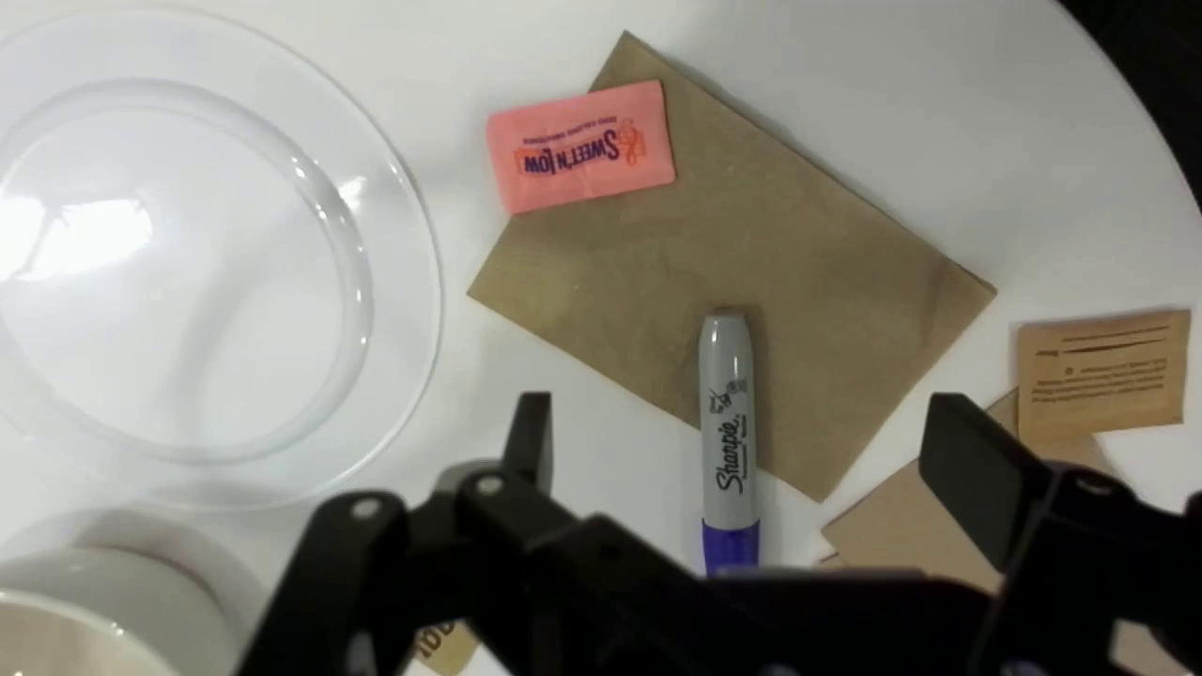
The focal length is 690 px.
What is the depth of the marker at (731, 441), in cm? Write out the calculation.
Real size ~ 2.0 cm
Edges: (703, 442), (755, 441)
Size in pixels = sqrt((755 - 703)**2 + (442 - 441)**2) = 52 px
Depth = focal length * real size / size in pixels = 690 * 2.0 / 52 = 26.5 cm
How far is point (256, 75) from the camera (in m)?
0.230
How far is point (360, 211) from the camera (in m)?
0.245
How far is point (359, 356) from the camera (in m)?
0.261
